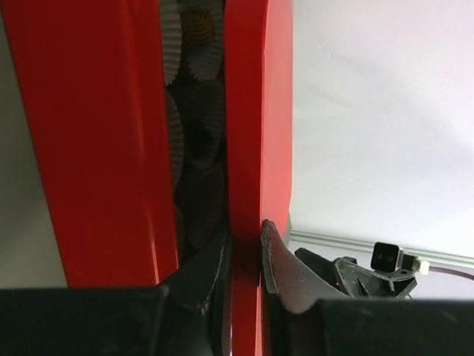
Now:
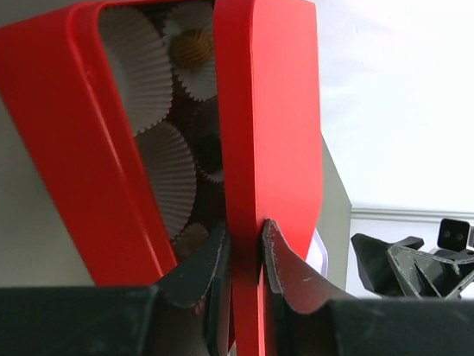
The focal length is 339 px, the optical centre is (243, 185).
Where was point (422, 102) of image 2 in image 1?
[375, 135]
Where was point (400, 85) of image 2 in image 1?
[359, 116]
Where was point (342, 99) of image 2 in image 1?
[304, 121]
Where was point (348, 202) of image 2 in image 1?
[289, 224]
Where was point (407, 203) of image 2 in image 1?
[343, 231]
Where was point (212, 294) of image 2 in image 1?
on the gripper
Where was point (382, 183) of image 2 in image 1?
[324, 209]
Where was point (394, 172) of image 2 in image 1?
[337, 199]
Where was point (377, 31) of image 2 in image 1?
[349, 61]
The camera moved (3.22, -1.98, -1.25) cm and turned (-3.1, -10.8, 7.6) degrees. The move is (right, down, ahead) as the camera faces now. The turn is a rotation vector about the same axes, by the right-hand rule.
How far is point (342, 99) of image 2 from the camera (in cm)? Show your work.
In image 1: (304, 121)
Lens distortion: small
With the camera's turn undone = (304, 121) rotated by (3.1, 10.8, -7.6) degrees = (363, 85)
Shift in x = 363 − 342 = 21 px
Pixels from centre = 363 − 243 = 120 px
Depth = (focal length × move right − pixels from centre × move ahead) ÷ shift = (339 × 3.22 − 120 × (-1.25)) ÷ 21 = (1091.58 − (-150)) ÷ 21 = 1241.58 ÷ 21 = 59.1 cm
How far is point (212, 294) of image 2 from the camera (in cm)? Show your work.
In image 1: it moves with the camera, so can't triangulate
Estimated depth ≈ 7.6 cm
